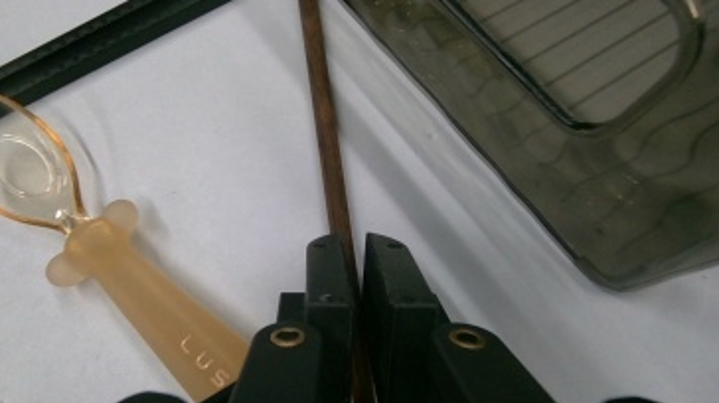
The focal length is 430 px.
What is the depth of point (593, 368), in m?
0.11
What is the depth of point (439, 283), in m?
0.12
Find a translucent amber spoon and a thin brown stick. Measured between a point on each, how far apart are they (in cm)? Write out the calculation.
Translucent amber spoon: at (0, 153), depth ~ 12.5 cm
Thin brown stick: at (320, 74), depth ~ 13.7 cm
Difference across the image ~ 9.8 cm
Depth difference = 13.7 - 12.5 = 1.2 cm
Distance = sqrt(difference across the image**2 + depth difference**2) = sqrt(9.8**2 + 1.2**2) = 9.9 cm
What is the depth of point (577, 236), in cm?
11.0
